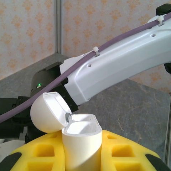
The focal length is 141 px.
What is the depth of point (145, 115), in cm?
54.9
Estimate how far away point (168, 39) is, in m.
0.177
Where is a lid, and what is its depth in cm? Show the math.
Position in the image: (49, 112)
Edges: (38, 97), (61, 129)
Span in the image = sqrt((61 - 38)^2 + (129 - 97)^2) = 39 px
Actual span: about 1.9 cm
Distance = focal length * actual span / span in the image = 141 * 1.9 / 39 = 6.9 cm
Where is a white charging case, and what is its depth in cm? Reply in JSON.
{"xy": [82, 139], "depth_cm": 6.3}
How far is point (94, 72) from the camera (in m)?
0.188
